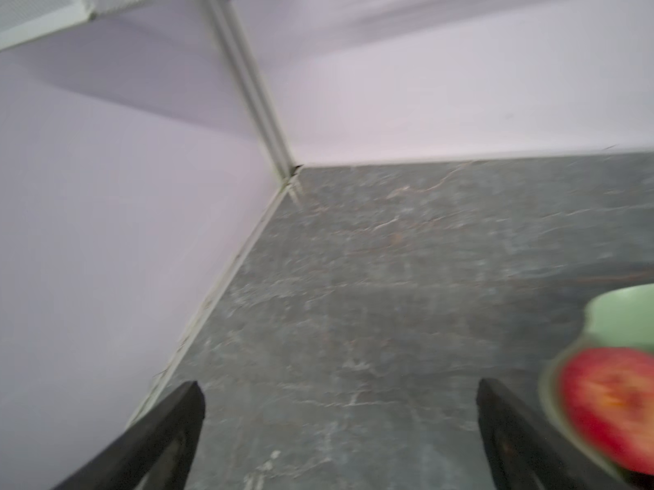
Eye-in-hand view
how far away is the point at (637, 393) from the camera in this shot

About 13.2 cm.

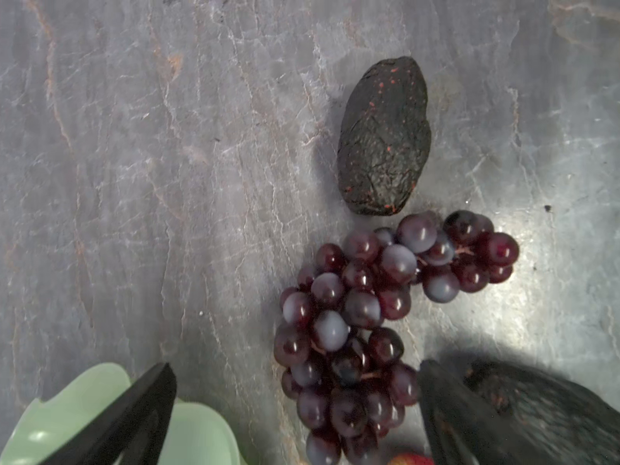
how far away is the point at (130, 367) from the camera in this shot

About 21.8 cm.

